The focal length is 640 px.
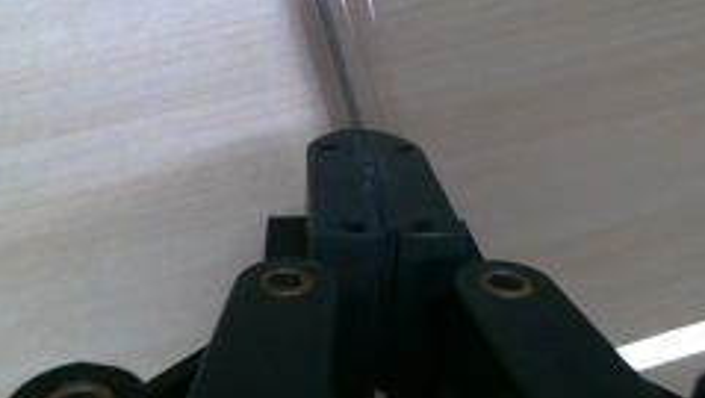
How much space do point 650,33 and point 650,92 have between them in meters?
0.012

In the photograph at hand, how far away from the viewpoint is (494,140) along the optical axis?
4.92 inches

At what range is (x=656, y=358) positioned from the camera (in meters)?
0.125

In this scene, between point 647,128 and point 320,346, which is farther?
point 647,128

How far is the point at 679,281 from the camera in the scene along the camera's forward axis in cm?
12.7

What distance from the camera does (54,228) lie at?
0.113 meters

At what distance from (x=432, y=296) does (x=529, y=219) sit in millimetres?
51

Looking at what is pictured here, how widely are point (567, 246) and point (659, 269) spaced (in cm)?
1.9

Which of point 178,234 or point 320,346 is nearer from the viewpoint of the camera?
point 320,346

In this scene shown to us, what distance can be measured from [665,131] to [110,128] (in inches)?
4.22

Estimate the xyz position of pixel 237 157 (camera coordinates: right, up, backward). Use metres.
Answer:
(-0.022, 0.008, -0.118)

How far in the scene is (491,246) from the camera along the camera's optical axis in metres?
0.123

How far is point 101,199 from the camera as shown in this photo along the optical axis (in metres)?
0.114

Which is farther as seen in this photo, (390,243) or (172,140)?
(172,140)

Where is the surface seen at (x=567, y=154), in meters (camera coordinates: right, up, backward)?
(0.042, 0.009, -0.127)

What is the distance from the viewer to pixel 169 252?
11.5 cm

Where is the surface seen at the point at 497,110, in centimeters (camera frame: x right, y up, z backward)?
(2.8, 1.7, -12.6)

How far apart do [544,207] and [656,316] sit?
30mm

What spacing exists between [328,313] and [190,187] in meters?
0.058

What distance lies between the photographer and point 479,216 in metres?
0.123

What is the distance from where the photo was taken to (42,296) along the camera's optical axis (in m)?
0.112
